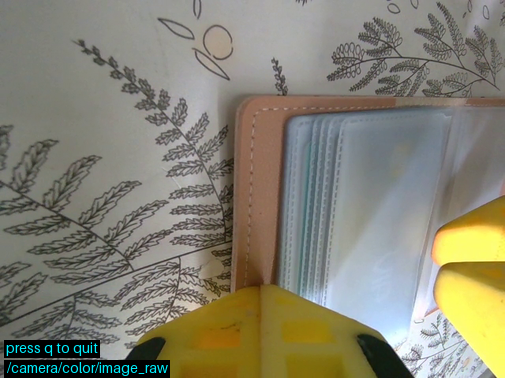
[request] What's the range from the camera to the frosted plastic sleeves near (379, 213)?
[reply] 98 millimeters
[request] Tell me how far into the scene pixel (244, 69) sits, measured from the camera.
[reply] 75 millimeters
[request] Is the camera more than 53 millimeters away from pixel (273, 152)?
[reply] yes
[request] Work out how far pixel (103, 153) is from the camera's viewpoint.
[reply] 63 millimeters
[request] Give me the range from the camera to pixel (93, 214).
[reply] 65 millimeters
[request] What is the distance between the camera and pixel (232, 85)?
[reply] 74 millimeters
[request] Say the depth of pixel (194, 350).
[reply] 61 millimeters
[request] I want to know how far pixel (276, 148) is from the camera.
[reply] 78 millimeters
